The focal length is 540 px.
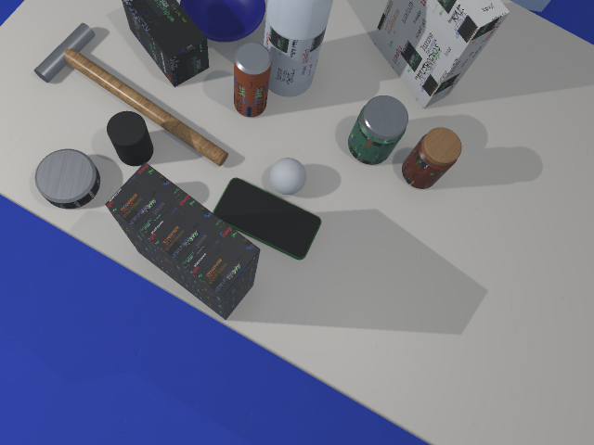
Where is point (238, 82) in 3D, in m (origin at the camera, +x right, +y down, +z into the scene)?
(-0.087, -0.205, 0.787)

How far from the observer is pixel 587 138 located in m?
0.94

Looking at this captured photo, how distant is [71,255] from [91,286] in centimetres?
10.0

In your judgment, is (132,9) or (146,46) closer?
(132,9)

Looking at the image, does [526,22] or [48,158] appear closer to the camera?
[48,158]

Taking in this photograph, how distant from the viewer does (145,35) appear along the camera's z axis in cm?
83.3

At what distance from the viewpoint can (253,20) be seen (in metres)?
0.91

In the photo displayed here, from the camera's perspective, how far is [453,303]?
2.691 feet

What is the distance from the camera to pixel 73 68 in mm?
863

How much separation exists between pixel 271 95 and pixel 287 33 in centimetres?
16.3

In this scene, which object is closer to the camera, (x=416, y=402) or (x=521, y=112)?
(x=416, y=402)

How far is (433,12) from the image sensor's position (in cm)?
76.8

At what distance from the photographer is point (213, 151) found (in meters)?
0.82

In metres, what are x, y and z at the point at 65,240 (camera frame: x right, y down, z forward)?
(-0.621, 0.049, 1.436)

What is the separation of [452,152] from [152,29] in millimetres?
484

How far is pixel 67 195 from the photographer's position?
0.77 m

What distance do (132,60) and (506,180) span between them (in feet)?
2.13
